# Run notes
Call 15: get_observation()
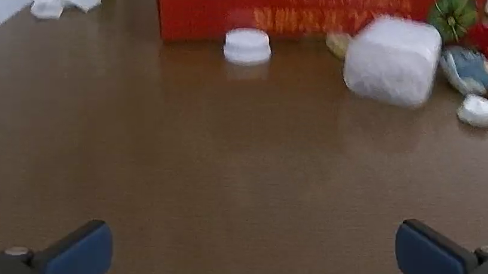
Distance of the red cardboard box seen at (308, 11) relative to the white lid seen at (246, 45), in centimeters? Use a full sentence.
The straight-line distance between the white lid seen at (246, 45) and the red cardboard box seen at (308, 11) is 7.2 centimeters.
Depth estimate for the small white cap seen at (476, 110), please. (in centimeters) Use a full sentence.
The depth of the small white cap seen at (476, 110) is 29.7 centimeters.
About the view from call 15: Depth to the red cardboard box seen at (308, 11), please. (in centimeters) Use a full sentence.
From the lens, the red cardboard box seen at (308, 11) is about 40.0 centimeters away.
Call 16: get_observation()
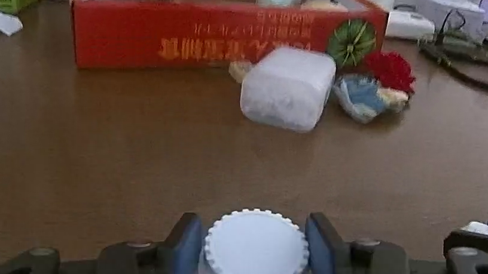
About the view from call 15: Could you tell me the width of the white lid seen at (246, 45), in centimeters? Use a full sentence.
Side to side, the width of the white lid seen at (246, 45) is about 4.0 centimeters.
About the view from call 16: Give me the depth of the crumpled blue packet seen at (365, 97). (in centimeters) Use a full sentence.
The camera is separated from the crumpled blue packet seen at (365, 97) by 39.4 centimeters.
